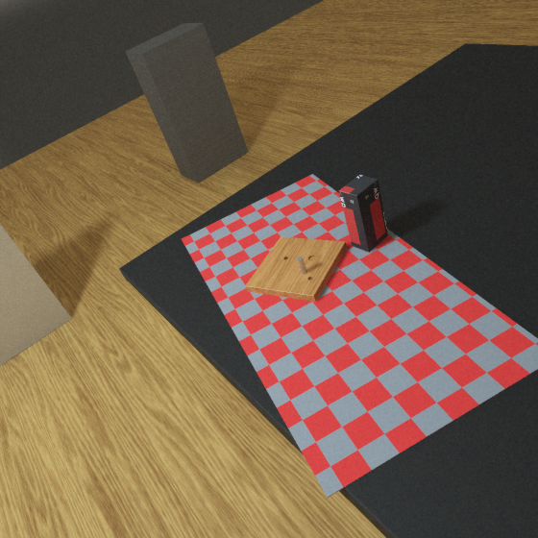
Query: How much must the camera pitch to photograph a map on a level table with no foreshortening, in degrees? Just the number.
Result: 53
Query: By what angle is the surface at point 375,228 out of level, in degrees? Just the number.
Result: 90
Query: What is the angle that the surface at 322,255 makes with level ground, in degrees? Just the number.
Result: 1
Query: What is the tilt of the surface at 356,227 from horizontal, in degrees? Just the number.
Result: 90
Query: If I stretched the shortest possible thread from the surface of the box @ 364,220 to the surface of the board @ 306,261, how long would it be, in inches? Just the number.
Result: 0.3
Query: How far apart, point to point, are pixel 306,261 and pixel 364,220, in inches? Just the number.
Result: 4.2
